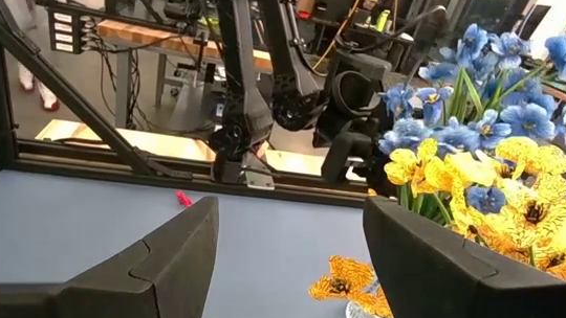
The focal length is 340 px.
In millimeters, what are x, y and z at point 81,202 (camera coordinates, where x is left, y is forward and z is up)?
(306, 501, -66)

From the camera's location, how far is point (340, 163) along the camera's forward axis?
370mm

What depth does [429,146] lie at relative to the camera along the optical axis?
0.18 m

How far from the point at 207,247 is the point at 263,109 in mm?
482

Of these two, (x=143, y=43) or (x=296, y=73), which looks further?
(x=143, y=43)

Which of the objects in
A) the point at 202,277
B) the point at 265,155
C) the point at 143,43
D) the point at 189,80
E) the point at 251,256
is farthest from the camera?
the point at 189,80

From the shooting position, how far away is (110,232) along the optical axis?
1.531 feet

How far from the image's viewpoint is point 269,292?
1.486ft

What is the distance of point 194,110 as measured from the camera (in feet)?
8.24

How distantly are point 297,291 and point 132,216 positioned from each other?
0.27 metres

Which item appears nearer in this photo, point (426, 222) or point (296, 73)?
point (426, 222)

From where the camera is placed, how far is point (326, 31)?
12.136ft

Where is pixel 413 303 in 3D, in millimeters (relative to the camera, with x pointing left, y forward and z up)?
(-30, 80, -34)

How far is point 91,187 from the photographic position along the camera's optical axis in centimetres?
53.3

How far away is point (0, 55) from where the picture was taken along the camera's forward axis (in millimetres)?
439

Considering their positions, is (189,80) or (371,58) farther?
(189,80)

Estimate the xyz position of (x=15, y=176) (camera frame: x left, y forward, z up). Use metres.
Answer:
(0.421, 0.511, -0.027)

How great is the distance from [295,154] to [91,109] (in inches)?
17.14

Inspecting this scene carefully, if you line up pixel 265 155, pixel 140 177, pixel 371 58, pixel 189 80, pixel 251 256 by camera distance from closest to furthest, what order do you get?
pixel 371 58, pixel 251 256, pixel 140 177, pixel 265 155, pixel 189 80

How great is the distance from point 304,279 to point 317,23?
3.59 meters

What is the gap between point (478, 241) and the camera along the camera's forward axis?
0.447ft

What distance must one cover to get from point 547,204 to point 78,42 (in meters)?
1.84

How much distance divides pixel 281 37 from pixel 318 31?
137.26 inches
